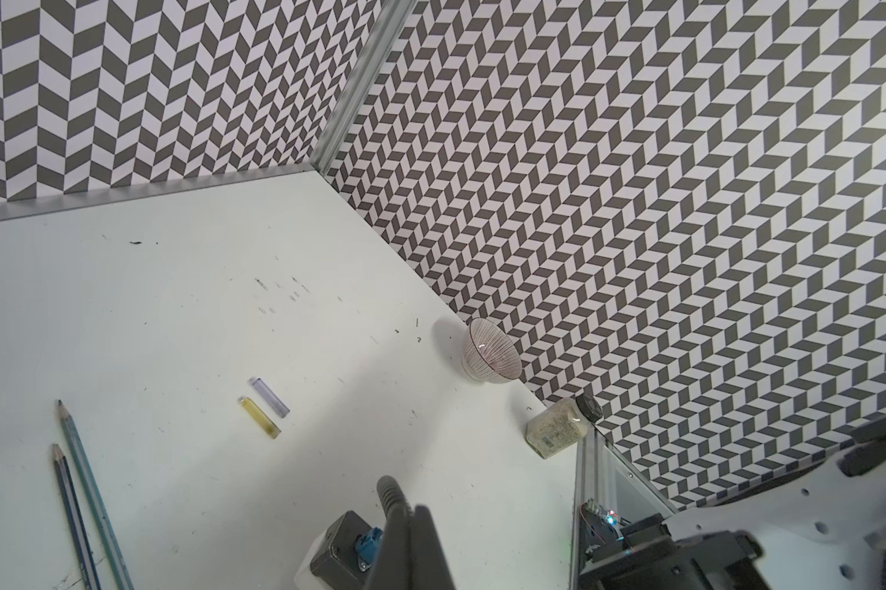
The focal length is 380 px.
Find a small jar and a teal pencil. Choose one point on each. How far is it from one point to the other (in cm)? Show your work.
Small jar: pixel (559, 428), depth: about 59.7 cm
Teal pencil: pixel (108, 538), depth: about 27.2 cm
Difference in the image plane: about 45.7 cm
Depth difference = 59.7 - 27.2 = 32.5 cm
Total distance = sqrt(difference in the image plane^2 + depth difference^2) = sqrt(45.7^2 + 32.5^2) = 56.1 cm
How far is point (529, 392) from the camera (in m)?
0.73
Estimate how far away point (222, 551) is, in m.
0.31
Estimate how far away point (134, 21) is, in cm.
35.3
